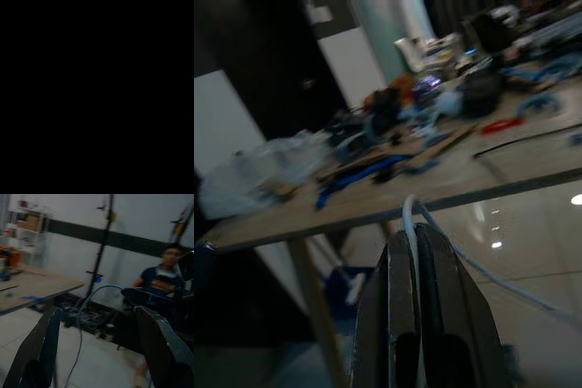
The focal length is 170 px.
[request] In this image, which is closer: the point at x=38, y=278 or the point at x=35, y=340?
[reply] The point at x=35, y=340
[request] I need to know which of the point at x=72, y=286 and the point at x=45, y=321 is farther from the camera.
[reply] The point at x=72, y=286
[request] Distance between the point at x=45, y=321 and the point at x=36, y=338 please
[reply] Around 0.5 inches
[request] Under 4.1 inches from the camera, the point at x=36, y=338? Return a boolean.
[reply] True
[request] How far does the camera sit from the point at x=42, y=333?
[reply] Around 3.0 inches
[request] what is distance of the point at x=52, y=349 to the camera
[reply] Around 3.2 inches
